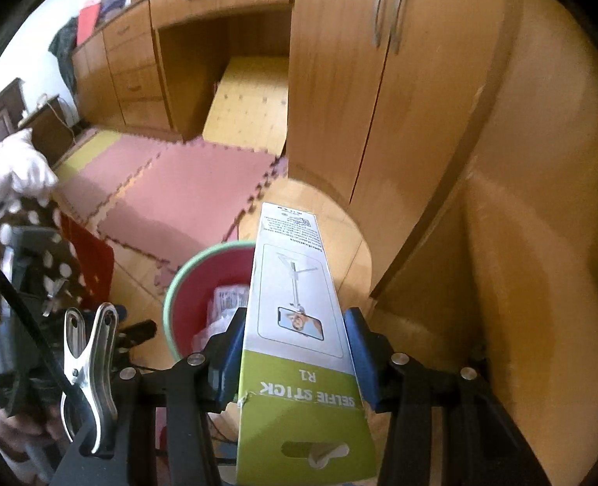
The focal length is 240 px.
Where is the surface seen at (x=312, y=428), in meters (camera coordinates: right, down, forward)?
(0.004, 0.060, 0.060)

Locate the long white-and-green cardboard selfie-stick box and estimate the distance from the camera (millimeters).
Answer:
[296, 309], 105 millimeters

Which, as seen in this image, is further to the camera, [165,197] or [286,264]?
[165,197]

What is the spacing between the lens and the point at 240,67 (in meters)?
0.895

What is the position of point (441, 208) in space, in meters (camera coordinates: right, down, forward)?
(0.181, -0.046, 0.266)

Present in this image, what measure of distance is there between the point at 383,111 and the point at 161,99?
94.1 centimetres

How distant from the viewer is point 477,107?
0.158m

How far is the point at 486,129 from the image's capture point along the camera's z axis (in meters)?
0.165

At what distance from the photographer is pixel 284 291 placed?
0.113 m

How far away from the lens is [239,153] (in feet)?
3.032

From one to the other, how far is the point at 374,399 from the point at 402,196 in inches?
14.56

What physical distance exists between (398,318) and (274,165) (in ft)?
2.293

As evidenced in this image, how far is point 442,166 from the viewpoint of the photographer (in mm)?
235

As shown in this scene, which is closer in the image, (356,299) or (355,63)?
(355,63)

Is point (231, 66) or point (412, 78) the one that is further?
point (231, 66)

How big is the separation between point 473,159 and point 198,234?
679 millimetres

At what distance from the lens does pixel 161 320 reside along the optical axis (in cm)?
51.5

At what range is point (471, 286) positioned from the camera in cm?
31.3
